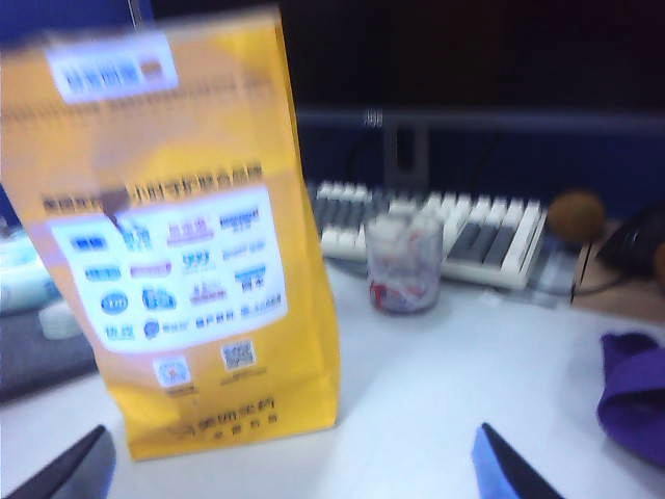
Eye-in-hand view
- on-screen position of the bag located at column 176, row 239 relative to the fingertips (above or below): Above.
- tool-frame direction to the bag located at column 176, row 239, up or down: Down.
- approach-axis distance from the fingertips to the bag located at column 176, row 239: 160 mm.
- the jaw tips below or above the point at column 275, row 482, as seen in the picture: Above.
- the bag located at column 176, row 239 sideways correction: 84 mm to the left.
